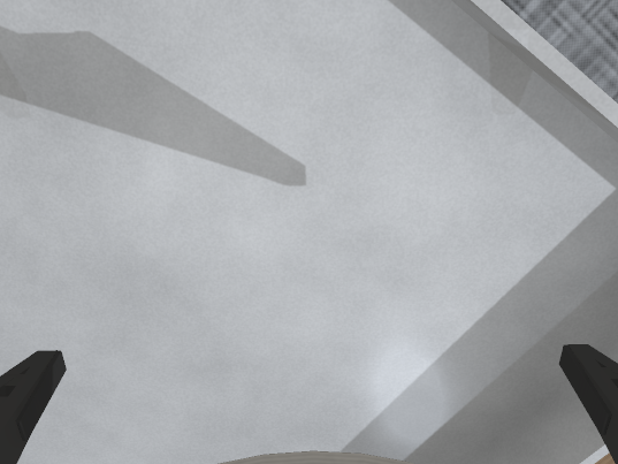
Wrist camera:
Measured from the camera, the farther of the point at (x=46, y=347) and the point at (x=129, y=85) is the point at (x=46, y=347).
The tray at pixel (x=283, y=219) sits 15.1 cm from the camera.
Looking through the camera, the point at (x=594, y=207) is about 14.9 cm away.
In the real scene, the point at (x=520, y=84) and the tray at pixel (x=283, y=219) are separated by 6.7 cm, point to point.
The range from the camera to the point at (x=520, y=84) is 13.5 cm.
